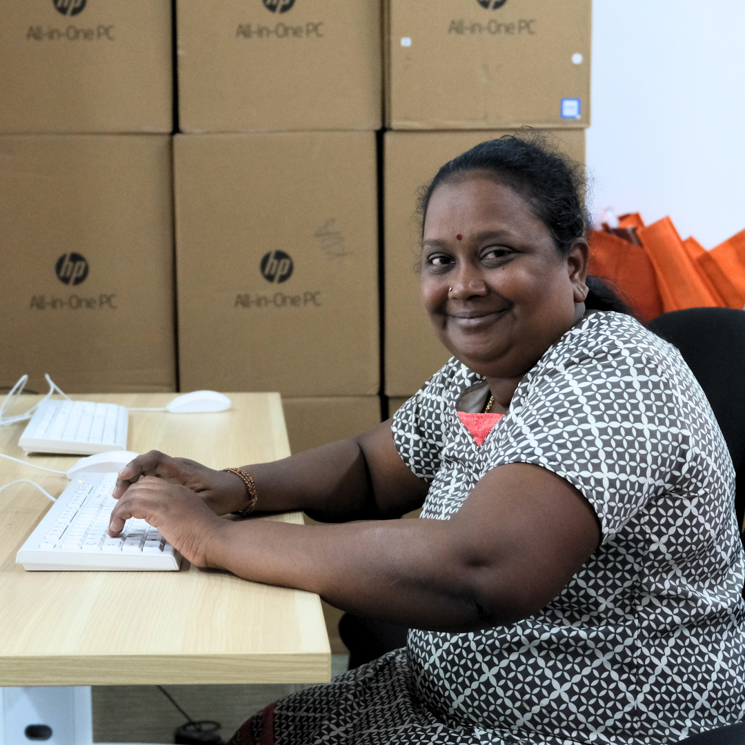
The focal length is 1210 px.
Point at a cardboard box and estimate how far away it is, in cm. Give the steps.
Location: (278, 263)
Edges: (272, 135), (283, 392)
Size in pixels = sqrt((283 - 272)^2 + (392 - 135)^2) = 257 px
Physical size ≈ 51.6 cm
Depth = focal length * physical size / size in pixels = 1210 * 51.6 / 257 = 242.9 cm
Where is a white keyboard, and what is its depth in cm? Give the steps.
Location: (90, 534)
Edges: (34, 528), (179, 554)
Size in pixels = sqrt((179 - 34)^2 + (554 - 528)^2) = 147 px
Physical size ≈ 14.3 cm
Depth = focal length * physical size / size in pixels = 1210 * 14.3 / 147 = 117.7 cm
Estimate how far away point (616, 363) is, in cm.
111.1
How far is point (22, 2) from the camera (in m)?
2.423
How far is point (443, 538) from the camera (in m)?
1.036
